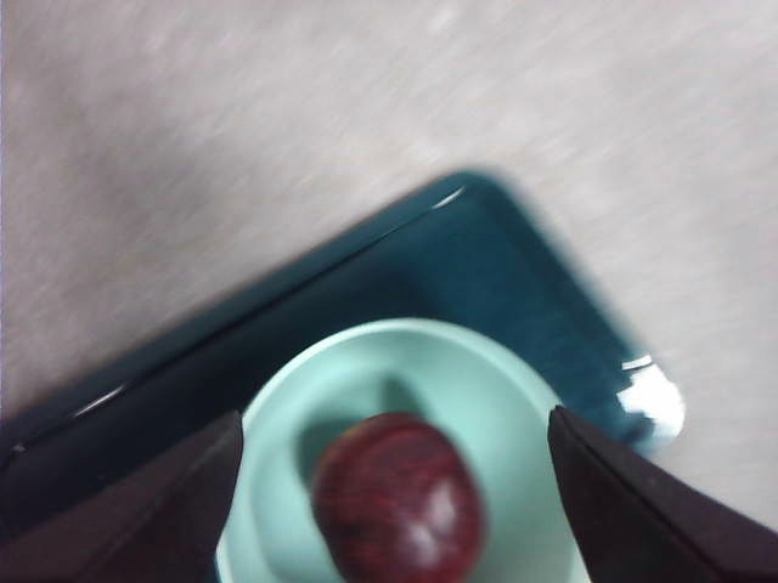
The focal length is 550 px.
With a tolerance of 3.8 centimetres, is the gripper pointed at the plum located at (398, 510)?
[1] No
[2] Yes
[1]
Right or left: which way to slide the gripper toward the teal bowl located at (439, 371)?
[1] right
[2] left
[1]
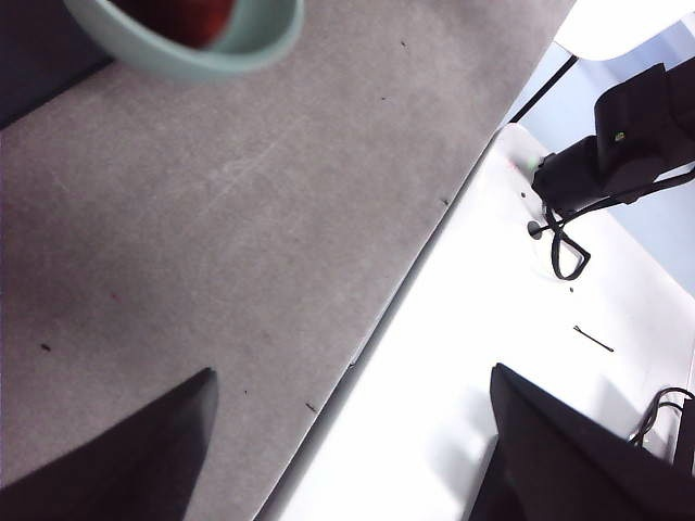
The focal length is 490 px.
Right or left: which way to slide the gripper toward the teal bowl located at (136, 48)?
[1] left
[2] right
[1]
